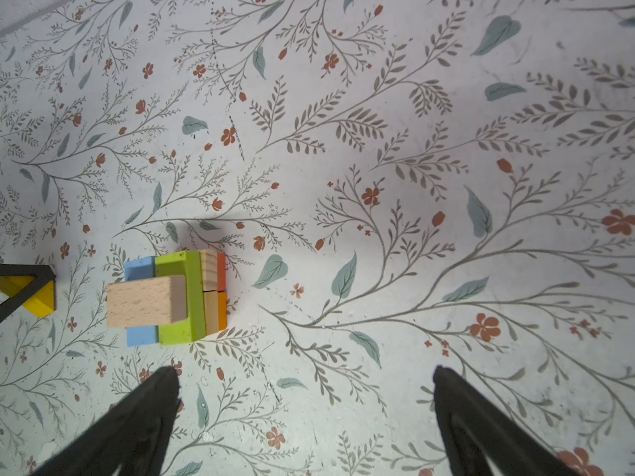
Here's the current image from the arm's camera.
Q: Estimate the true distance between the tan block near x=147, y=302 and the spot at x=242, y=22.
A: approx 25.2 centimeters
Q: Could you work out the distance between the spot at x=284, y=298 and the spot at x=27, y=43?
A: roughly 53.3 centimeters
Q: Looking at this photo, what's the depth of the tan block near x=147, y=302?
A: 17.5 centimeters, roughly.
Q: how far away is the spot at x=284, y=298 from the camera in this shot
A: About 20.9 centimeters.
